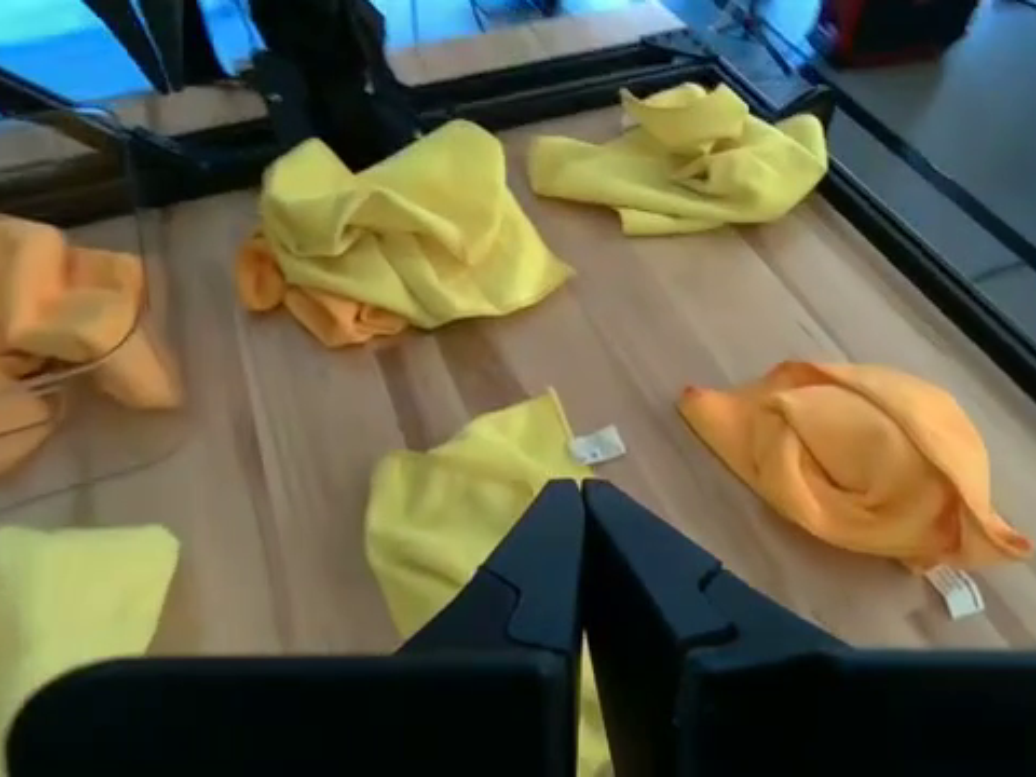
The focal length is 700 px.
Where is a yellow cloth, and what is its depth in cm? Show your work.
Position in the image: (706, 169)
Opposite edges: (529, 175), (825, 142)
Size in pixels = sqrt((825 - 529)^2 + (175 - 142)^2) = 298 px
Real size ≈ 25.1 cm
Distance from the camera = focal length * real size / size in pixels = 700 * 25.1 / 298 = 59.0 cm
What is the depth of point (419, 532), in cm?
38.7
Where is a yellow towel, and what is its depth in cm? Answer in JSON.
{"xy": [452, 495], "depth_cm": 40.2}
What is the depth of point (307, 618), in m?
0.383
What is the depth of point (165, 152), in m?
0.566
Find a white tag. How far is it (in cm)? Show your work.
Position in the image: (596, 450)
Opposite edges: (572, 455), (621, 439)
Size in pixels = sqrt((621 - 572)^2 + (455 - 439)^2) = 52 px
Real size ≈ 3.4 cm
Distance from the camera = focal length * real size / size in pixels = 700 * 3.4 / 52 = 45.8 cm
